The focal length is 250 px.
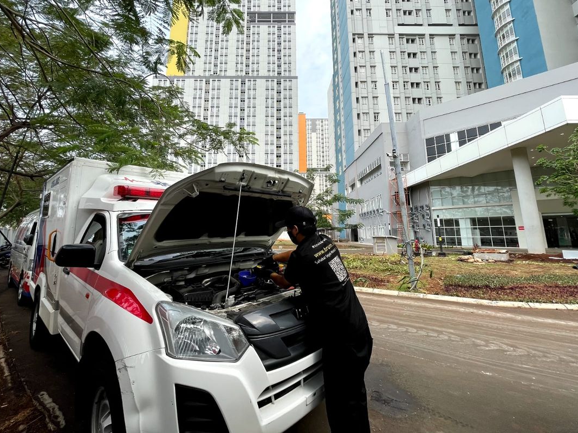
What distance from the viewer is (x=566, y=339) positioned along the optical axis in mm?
3947

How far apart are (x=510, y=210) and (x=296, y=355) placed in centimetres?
2465

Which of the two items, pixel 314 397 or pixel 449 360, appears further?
pixel 449 360

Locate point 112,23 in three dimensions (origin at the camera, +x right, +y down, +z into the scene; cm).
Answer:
(-227, -247, 318)

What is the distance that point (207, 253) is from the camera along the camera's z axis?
9.33 feet

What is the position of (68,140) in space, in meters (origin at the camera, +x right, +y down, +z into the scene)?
(-4.20, -1.43, 4.69)

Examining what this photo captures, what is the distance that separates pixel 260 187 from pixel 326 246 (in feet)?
2.67

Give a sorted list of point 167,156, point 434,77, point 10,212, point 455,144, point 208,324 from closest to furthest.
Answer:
point 208,324
point 167,156
point 10,212
point 455,144
point 434,77

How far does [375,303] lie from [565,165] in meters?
12.8

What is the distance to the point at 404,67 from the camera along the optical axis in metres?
40.2

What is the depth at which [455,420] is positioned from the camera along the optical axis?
2.16 metres

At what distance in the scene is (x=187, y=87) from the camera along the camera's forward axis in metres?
53.2

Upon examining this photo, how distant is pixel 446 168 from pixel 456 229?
572 cm

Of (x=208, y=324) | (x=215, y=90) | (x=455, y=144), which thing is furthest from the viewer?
(x=215, y=90)

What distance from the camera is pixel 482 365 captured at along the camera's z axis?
3.14 meters

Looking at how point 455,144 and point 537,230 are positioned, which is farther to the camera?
point 455,144

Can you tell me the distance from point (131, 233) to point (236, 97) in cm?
6148

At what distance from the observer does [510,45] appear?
109ft

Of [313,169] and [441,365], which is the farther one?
[313,169]

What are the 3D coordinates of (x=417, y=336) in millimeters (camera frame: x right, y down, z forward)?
(2000, 1883, 4034)

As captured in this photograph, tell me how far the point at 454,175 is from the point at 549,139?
23.7 feet

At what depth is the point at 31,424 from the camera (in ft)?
6.51

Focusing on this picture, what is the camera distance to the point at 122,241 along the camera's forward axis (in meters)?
2.21
